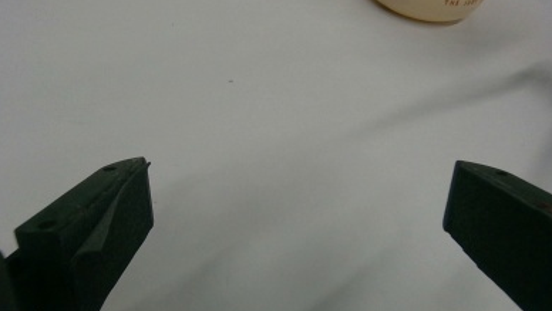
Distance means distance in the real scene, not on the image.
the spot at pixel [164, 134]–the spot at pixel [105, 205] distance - 9 cm
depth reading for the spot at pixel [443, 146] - 17 cm
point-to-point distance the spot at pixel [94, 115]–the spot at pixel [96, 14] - 10 cm
